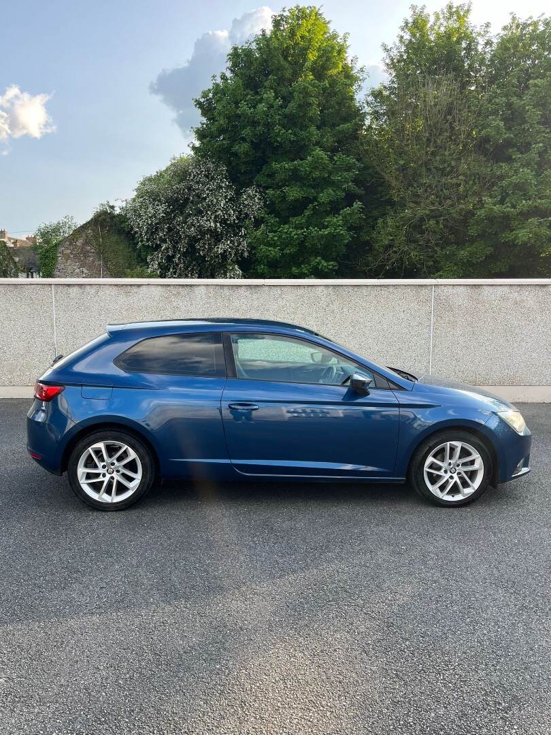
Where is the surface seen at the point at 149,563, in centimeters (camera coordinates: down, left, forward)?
(128, 83, 354)

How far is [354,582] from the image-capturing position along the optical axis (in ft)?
10.8

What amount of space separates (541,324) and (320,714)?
29.2 feet

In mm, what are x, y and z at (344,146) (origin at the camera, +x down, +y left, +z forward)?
(-10883, -3404, 26656)

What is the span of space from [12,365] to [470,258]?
20.1 metres

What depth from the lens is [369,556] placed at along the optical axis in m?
3.66

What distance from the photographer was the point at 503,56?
24.2m

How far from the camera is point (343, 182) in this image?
24.8 m

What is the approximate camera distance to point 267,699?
230 cm

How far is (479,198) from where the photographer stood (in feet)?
78.1

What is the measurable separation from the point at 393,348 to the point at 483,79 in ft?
70.7

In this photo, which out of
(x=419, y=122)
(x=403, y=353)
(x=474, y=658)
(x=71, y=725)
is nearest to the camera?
(x=71, y=725)

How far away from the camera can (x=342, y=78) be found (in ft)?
88.2

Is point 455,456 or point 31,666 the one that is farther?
point 455,456

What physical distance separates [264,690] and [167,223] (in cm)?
2434

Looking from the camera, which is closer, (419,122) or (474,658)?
(474,658)

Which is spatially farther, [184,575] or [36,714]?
[184,575]

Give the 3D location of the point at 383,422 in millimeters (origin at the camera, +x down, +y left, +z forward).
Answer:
(452, -884, 4406)

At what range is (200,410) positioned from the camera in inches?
171

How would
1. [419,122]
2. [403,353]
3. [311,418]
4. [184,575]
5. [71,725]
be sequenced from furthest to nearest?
[419,122] → [403,353] → [311,418] → [184,575] → [71,725]

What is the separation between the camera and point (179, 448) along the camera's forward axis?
437cm

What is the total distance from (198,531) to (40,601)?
1248mm

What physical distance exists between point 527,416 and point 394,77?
23.8 metres
